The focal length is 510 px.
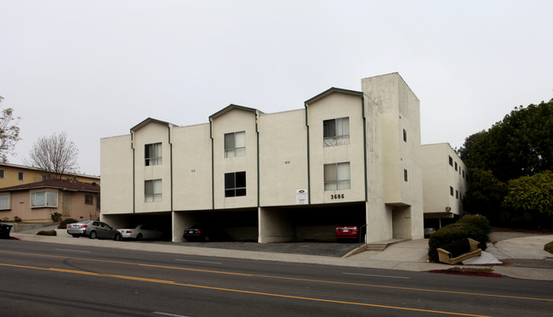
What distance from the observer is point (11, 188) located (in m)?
48.3

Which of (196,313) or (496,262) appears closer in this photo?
(196,313)

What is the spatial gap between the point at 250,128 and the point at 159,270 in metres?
20.4

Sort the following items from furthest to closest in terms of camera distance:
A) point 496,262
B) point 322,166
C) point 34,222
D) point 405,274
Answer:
1. point 34,222
2. point 322,166
3. point 496,262
4. point 405,274

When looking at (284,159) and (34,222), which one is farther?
(34,222)

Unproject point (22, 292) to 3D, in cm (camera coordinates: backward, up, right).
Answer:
(-1148, -305, -577)

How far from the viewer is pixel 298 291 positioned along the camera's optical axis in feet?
42.1

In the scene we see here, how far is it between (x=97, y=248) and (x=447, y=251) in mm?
17614

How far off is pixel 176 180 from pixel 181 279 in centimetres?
2424

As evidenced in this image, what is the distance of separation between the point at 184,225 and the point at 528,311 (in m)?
30.7

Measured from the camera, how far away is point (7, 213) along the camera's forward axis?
4750 cm

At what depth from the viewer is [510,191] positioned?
51750 mm

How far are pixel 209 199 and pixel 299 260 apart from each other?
13.5 m

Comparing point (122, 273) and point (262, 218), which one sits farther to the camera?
point (262, 218)

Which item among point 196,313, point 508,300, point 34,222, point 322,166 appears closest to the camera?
point 196,313

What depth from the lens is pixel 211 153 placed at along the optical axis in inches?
1457

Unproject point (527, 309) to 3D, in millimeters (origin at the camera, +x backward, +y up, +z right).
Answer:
(-11086, -3323, 5498)

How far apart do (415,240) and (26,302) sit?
29.1m

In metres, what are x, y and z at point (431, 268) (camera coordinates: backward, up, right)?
(-21.84, -4.75, 6.71)

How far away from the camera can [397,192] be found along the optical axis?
34719 mm

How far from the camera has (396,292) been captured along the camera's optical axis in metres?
13.2

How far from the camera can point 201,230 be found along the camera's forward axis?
36.6 meters

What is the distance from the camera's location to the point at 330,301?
11453 mm
